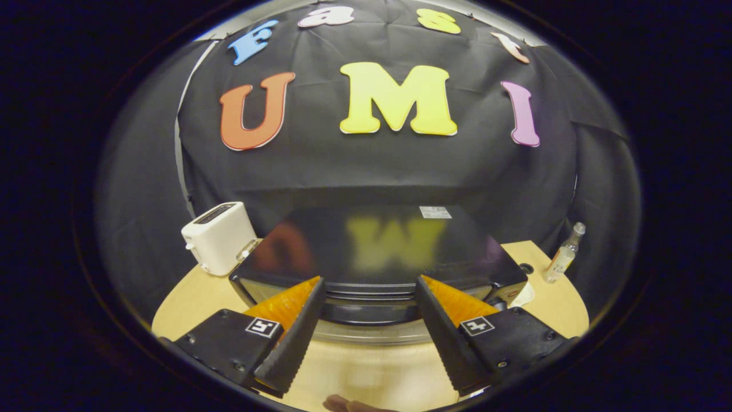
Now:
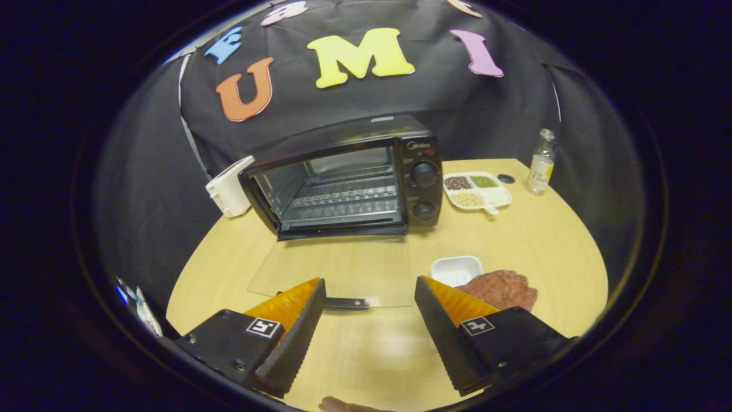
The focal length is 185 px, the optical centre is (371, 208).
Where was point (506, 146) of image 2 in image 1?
[520, 223]
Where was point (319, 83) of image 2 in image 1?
[344, 126]
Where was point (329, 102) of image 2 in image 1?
[349, 154]
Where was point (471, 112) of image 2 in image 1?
[500, 189]
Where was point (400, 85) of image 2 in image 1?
[436, 149]
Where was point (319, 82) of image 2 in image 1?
[344, 125]
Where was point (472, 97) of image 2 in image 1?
[504, 172]
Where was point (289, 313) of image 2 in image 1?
on the gripper
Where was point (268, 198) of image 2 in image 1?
hidden
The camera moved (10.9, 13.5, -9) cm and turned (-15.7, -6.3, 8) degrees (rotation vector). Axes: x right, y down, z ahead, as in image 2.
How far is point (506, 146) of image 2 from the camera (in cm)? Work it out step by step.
Same point in image 1: (520, 223)
Lens distortion: too large to triangulate
Estimated depth ≈ 57.8 cm
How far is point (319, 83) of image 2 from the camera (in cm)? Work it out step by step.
Same point in image 1: (344, 126)
Lens distortion: too large to triangulate
Estimated depth ≈ 49.2 cm
